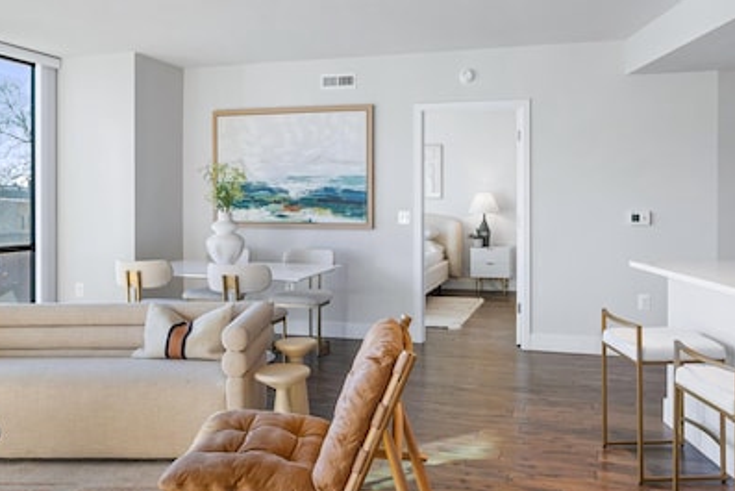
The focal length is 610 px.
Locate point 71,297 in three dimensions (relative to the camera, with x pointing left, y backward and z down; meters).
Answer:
(2.74, -5.81, 0.47)

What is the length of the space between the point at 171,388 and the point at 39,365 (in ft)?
2.38

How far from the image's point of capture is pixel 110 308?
11.7 feet

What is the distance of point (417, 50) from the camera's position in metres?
5.26

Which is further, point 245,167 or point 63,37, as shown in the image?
point 245,167

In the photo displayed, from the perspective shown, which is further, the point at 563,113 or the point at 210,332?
the point at 563,113

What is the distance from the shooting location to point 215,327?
3.23 metres

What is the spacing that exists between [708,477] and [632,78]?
3276 millimetres

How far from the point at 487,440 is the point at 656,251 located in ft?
8.48

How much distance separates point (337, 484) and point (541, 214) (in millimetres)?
3836

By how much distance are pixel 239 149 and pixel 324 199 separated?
0.99 metres

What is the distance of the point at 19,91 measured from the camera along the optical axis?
5.41 metres

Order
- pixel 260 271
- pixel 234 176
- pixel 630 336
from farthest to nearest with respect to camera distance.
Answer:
pixel 234 176
pixel 260 271
pixel 630 336

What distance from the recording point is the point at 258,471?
72.4 inches

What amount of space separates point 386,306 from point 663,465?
9.90ft

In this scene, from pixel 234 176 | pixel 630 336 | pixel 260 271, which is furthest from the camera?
pixel 234 176

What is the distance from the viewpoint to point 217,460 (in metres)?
1.88

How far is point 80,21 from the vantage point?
4.43 meters

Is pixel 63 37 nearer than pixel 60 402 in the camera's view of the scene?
No

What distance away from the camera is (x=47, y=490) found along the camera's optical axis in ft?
9.14

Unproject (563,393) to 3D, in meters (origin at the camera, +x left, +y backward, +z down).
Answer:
(-1.31, -4.05, 0.97)

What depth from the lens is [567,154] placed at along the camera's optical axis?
16.6 ft

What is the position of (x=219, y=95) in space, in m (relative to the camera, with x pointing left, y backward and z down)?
(1.45, -5.94, -1.48)
